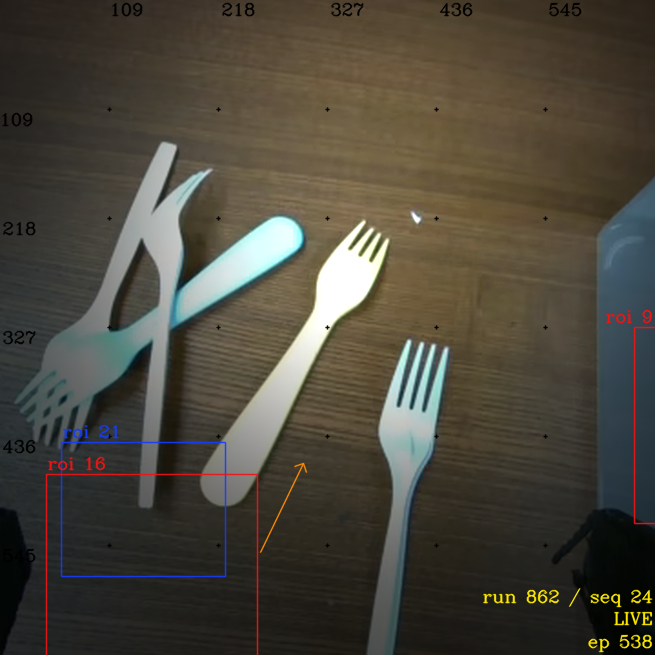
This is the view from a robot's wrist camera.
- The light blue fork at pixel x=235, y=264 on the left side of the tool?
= yes
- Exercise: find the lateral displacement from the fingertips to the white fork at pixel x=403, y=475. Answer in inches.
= 1.7 right
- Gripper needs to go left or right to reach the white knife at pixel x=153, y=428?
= left
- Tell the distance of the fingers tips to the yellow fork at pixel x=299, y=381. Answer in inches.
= 7.4
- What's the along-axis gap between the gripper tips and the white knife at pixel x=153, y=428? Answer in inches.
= 5.8
